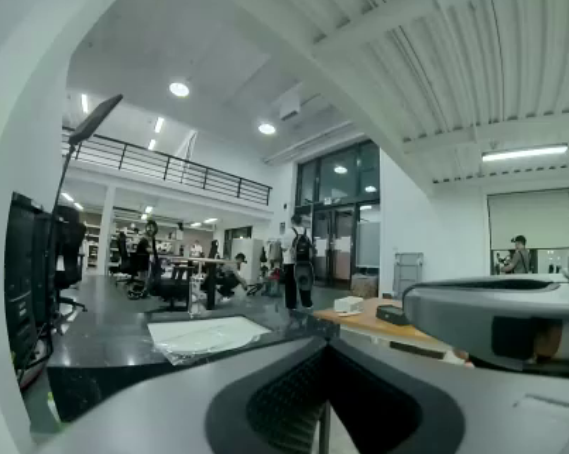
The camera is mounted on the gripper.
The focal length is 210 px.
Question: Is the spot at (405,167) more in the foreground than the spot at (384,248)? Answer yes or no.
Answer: yes

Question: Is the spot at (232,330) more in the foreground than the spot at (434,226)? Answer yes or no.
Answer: yes

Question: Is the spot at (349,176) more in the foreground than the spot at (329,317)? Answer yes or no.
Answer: no

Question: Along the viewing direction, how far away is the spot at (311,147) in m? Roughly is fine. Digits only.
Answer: 6.6

